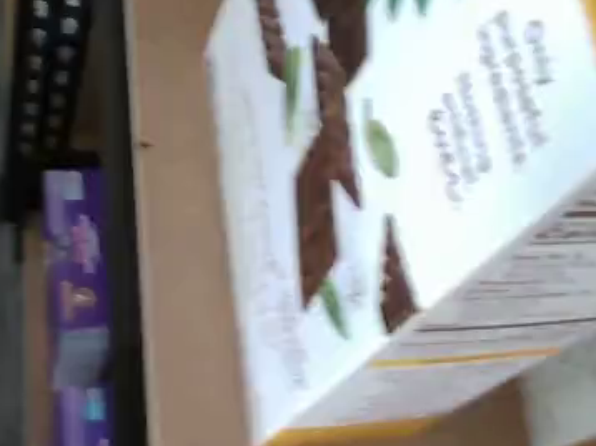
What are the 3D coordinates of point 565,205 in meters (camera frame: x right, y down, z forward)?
(0.039, -0.003, 0.151)

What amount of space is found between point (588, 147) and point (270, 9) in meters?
0.15

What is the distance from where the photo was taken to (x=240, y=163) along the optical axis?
31.0cm

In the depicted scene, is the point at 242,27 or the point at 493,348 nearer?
the point at 493,348

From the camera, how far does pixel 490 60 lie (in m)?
0.16

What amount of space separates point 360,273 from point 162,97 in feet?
0.50

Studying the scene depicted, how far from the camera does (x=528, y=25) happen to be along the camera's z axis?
0.15 meters

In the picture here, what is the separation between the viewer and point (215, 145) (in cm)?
34.4

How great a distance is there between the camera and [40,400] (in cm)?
93.3

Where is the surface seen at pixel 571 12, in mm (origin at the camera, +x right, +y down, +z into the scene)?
(38, -29, 144)

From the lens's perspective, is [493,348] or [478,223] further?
[493,348]

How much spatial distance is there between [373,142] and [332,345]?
54 millimetres

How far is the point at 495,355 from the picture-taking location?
23.2cm

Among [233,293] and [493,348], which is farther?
[233,293]

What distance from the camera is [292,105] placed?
256 millimetres

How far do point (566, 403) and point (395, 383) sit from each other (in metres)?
0.09

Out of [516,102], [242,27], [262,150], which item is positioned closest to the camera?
[516,102]

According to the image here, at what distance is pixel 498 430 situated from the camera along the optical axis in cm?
33.1

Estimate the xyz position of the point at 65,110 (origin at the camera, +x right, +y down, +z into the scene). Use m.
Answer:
(-0.201, -0.098, 0.859)

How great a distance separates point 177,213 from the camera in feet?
1.08

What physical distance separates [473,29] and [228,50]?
6.46 inches

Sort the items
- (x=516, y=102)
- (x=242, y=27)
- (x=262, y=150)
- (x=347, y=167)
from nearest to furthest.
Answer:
1. (x=516, y=102)
2. (x=347, y=167)
3. (x=262, y=150)
4. (x=242, y=27)

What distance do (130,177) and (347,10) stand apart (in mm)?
148
